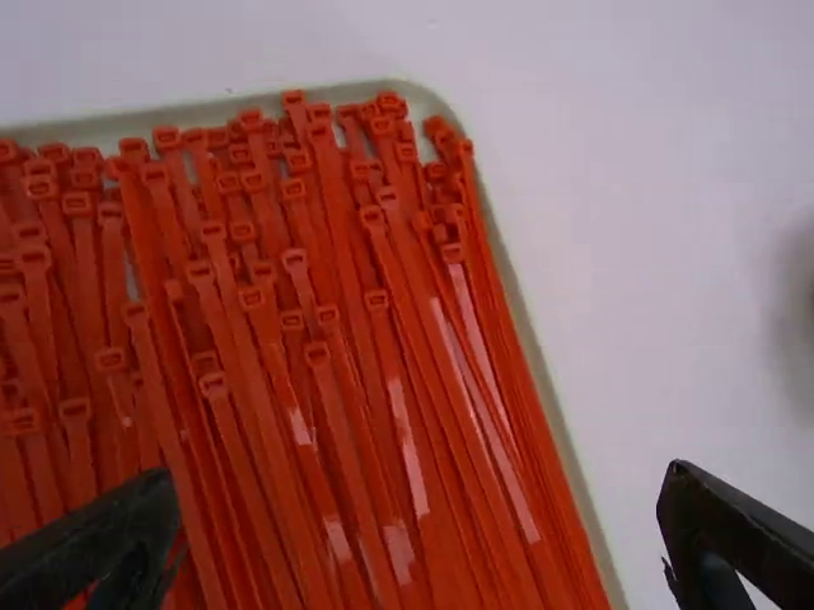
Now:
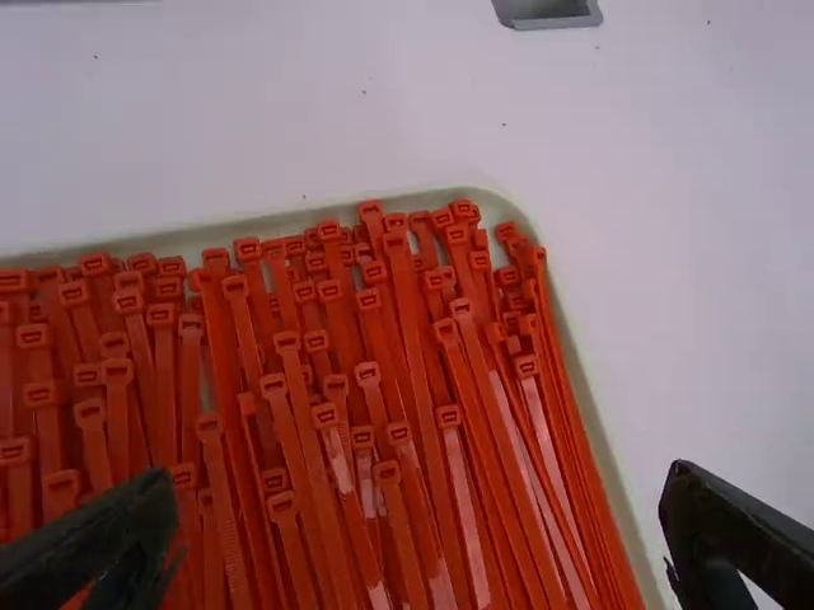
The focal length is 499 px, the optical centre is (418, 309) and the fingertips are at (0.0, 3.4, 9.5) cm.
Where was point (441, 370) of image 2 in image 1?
[368, 256]
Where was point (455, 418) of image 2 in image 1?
[383, 302]
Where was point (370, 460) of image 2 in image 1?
[301, 343]
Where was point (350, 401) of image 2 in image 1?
[278, 287]
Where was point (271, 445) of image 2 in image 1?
[200, 327]
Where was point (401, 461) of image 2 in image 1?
[330, 342]
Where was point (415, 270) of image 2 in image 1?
[341, 160]
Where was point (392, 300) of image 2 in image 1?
[318, 189]
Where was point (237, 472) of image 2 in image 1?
[166, 354]
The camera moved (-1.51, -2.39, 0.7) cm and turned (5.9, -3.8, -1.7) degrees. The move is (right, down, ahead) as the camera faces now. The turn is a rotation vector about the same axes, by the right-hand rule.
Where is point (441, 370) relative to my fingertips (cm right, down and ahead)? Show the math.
Same point in image 1: (368, 256)
Lens distortion: small
With the camera's turn undone = (368, 256) rotated by (-5.9, 3.8, 1.7) degrees = (402, 307)
Shift in y = 307 - 370 = -63 px
Pixels from centre = 307 - 309 = -2 px
Depth = (focal length * move down - pixels from centre * move ahead) / shift = (499 * (-2.39) - (-2) * 0.7) / (-63) = (-1192.61 - (-1.4)) / (-63) = -1191.21 / (-63) = 18.9 cm
Right of the camera = (x - centre x) * depth / focal length = (441 - 418) * 18.9 / 499 = 0.9 cm
Down from the camera = (y - centre y) * depth / focal length = (370 - 309) * 18.9 / 499 = 2.3 cm
Offset = (right, down, depth) - fingertips = (0.9, 2.3, 18.9) - (0.0, 3.4, 9.5) = (0.9, -1.1, 9.4) cm
Between the fingers? no
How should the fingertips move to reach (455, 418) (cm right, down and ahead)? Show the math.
Same point in image 1: (383, 302)
Lens distortion: small
With the camera's turn undone = (383, 302) rotated by (-5.9, 3.8, 1.7) degrees = (416, 353)
Shift in y = 353 - 418 = -65 px
Pixels from centre = 353 - 309 = 44 px
Depth = (focal length * move down - pixels from centre * move ahead) / shift = (499 * (-2.39) - 44 * 0.7) / (-65) = (-1192.61 - 30.8) / (-65) = -1223.41 / (-65) = 18.8 cm
Right of the camera = (x - centre x) * depth / focal length = (455 - 418) * 18.8 / 499 = 1.4 cm
Down from the camera = (y - centre y) * depth / focal length = (418 - 309) * 18.8 / 499 = 4.1 cm
Offset = (right, down, depth) - fingertips = (1.4, 4.1, 18.8) - (0.0, 3.4, 9.5) = (1.4, 0.7, 9.3) cm
Between the fingers? no
